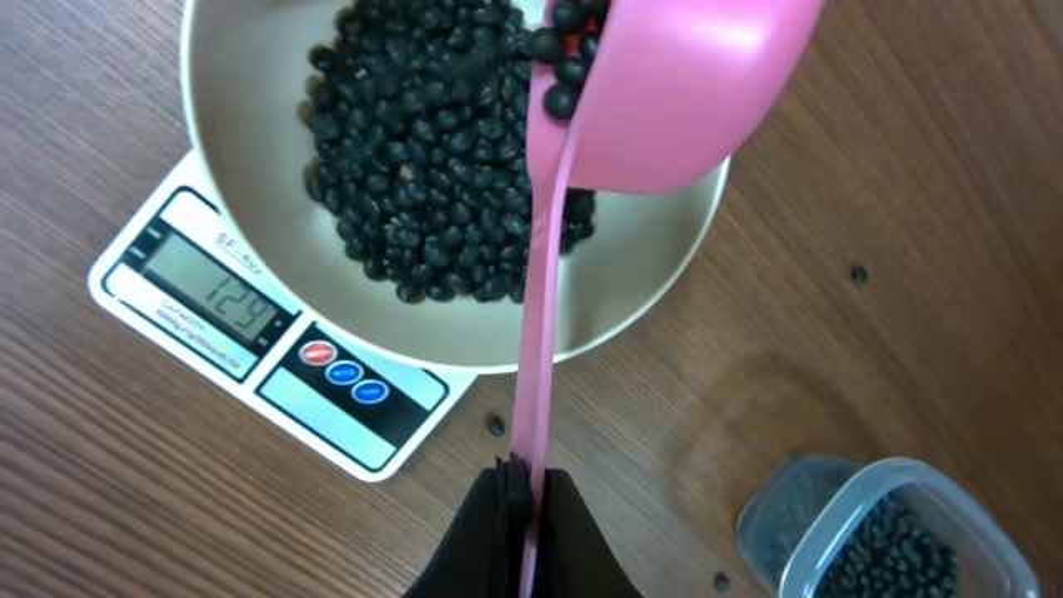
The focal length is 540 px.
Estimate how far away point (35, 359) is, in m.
0.226
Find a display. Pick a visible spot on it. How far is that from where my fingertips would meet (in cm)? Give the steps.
Where the fingertips would meet: at (524, 495), depth ≈ 9.5 cm
Display: at (178, 264), depth ≈ 21.8 cm
Forward = object depth - fingertip depth = 21.8 - 9.5 = 12.3 cm
Right of the fingertips ≈ -14.2 cm
Down from the fingertips ≈ -4.8 cm
Straight-line distance = sqrt(forward^2 + right^2 + down^2) = sqrt(12.3^2 + (-14.2)^2 + (-4.8)^2) = 19.4 cm
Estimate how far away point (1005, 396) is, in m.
0.374
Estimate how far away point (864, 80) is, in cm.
31.5
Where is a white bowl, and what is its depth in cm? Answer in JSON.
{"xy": [249, 39], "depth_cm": 16.5}
